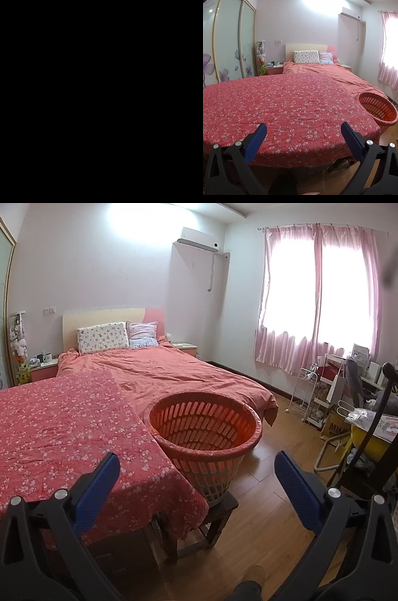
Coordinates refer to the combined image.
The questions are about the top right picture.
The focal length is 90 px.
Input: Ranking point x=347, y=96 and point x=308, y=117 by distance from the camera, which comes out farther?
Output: point x=347, y=96
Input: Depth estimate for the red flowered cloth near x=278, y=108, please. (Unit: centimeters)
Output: 31.3
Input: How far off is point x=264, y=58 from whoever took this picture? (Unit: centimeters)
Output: 214.1
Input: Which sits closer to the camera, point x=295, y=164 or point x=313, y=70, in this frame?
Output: point x=295, y=164
